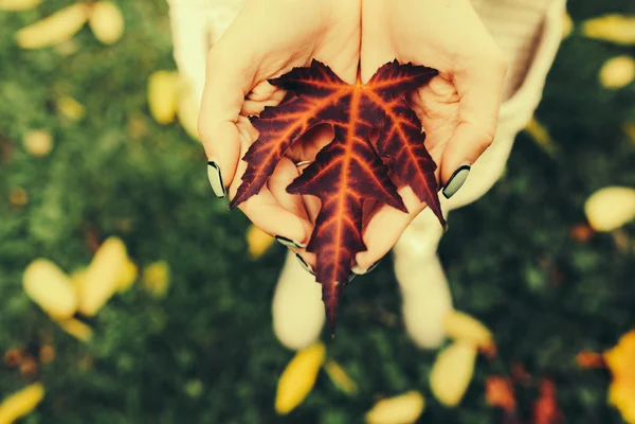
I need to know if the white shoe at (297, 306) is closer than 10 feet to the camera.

yes

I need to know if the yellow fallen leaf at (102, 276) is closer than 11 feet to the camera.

yes

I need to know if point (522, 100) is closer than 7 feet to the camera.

yes

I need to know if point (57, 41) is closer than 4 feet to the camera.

no

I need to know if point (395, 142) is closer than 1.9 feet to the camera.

no

